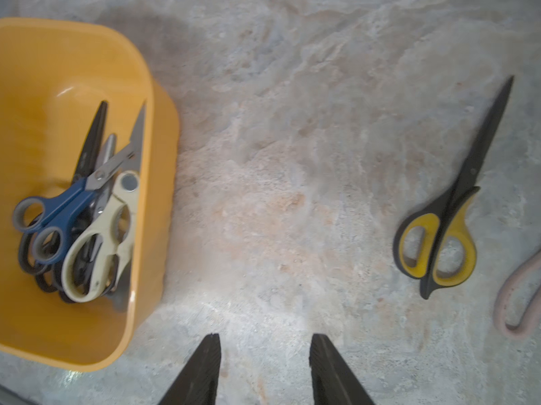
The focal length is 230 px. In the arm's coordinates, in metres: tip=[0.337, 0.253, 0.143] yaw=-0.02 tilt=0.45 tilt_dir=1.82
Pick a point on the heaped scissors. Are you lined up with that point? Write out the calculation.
Heaped scissors: at (440, 218)
Going straight down, the gripper lands at: (285, 262)
Gap right in the picture ≈ 0.134 m
Gap up in the picture ≈ 0.042 m
Picture right, in the arm's axes = (cos(yaw), sin(yaw)) = (cos(-0.02), sin(-0.02)) = (1.000, -0.020)
Picture up, in the arm's axes = (-sin(yaw), cos(yaw)) = (0.020, 1.000)
Move = gap right * picture right + gap up * picture up = 0.134 * (1.000, -0.020) + 0.042 * (0.020, 1.000) = (0.135, 0.039) m
Target = tip + move = (0.337, 0.253) + (0.135, 0.039) = (0.472, 0.292) m
Distance to move = sqrt(0.135^2 + 0.039^2) = 0.141 m
Lined up (within 0.02 m)? 0.141 >= 0.02, so no
